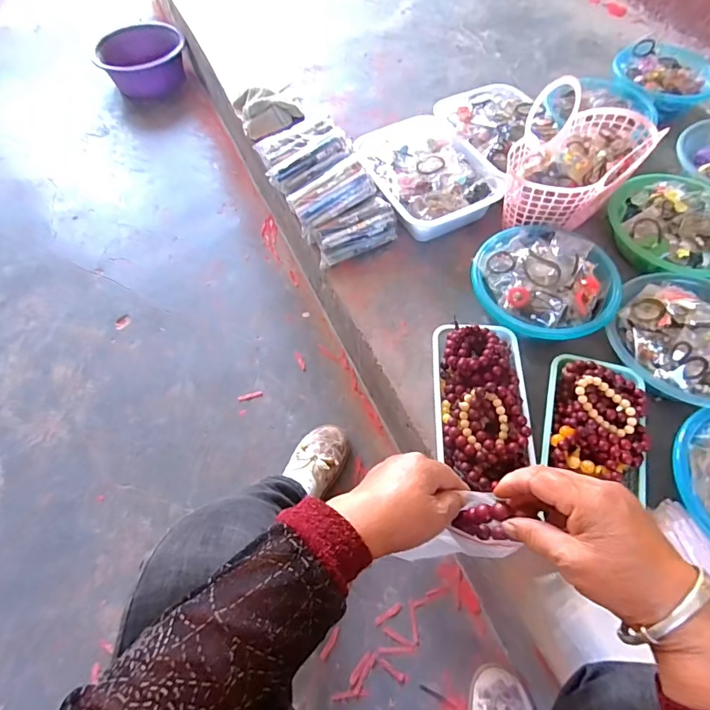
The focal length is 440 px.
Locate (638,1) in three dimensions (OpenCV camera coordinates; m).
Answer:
(0.831, -1.035, 1.299)

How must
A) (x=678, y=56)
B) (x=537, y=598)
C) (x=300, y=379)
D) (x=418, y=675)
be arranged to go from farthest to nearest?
(x=678, y=56), (x=300, y=379), (x=418, y=675), (x=537, y=598)

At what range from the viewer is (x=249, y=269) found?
105.7 centimetres

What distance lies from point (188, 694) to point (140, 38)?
176.4cm

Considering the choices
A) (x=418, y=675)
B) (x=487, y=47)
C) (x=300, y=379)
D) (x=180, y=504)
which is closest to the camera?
(x=418, y=675)

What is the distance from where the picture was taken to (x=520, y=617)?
55.6 centimetres

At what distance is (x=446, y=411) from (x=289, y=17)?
1.346 metres

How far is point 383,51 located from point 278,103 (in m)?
0.392

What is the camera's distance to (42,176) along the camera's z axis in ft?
4.041

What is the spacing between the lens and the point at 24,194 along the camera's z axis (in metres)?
1.191

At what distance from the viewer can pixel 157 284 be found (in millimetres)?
1042

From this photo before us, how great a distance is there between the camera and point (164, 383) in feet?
3.001

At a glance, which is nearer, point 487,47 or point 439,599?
point 439,599

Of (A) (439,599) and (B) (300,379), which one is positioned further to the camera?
(B) (300,379)

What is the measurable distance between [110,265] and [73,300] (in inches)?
4.54

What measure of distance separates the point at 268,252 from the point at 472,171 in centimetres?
50.7

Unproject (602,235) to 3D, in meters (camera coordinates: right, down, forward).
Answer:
(0.483, -0.234, 0.865)

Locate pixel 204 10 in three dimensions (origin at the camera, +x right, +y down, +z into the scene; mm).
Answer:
(-466, -1064, 1368)

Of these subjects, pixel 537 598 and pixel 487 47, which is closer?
pixel 537 598

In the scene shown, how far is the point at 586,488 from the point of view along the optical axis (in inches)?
11.10

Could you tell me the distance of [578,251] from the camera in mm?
716

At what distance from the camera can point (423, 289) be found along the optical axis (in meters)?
0.816

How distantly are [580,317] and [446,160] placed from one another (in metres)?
0.401
